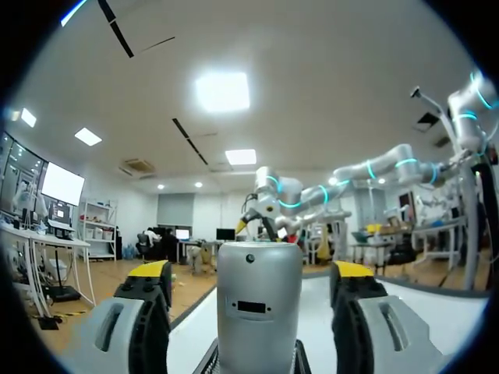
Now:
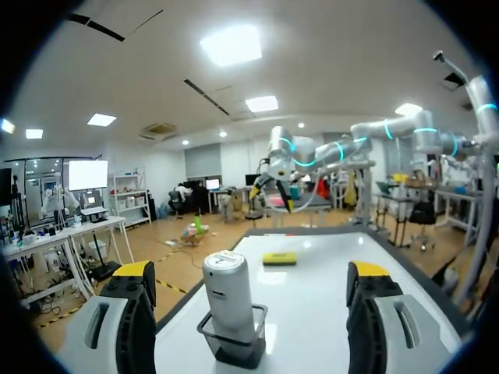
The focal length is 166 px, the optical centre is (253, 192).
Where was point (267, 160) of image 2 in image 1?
[254, 196]
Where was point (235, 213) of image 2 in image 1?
[203, 265]
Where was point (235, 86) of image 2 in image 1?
[218, 135]
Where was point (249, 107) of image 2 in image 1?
[228, 159]
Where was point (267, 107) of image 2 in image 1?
[245, 160]
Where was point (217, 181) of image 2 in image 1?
[187, 232]
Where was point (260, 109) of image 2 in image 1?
[238, 162]
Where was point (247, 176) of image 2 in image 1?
[218, 230]
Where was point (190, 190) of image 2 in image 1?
[159, 237]
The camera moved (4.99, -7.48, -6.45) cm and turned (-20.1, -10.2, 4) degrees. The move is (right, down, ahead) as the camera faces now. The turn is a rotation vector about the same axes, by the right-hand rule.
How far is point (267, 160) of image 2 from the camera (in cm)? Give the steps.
Match in image 1: (254, 196)
Lens distortion: small
Without the rotation = (254, 196) rotated by (20.1, 10.2, -4) degrees = (283, 134)
Parallax in y = 134 − 160 = -26 px
Pixels from centre = 134 − 192 = -58 px
Depth = (focal length × move down − pixels from centre × move ahead) ÷ parallax = (166 × (-7.48) − (-58) × (-6.45)) ÷ (-26) = (-1241.68 − 374.1) ÷ (-26) = -1615.78 ÷ (-26) = 62.1 cm
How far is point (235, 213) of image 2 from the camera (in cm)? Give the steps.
Match in image 1: (203, 265)
Lens distortion: too large to triangulate
Depth by eye ≈ 398.7 cm
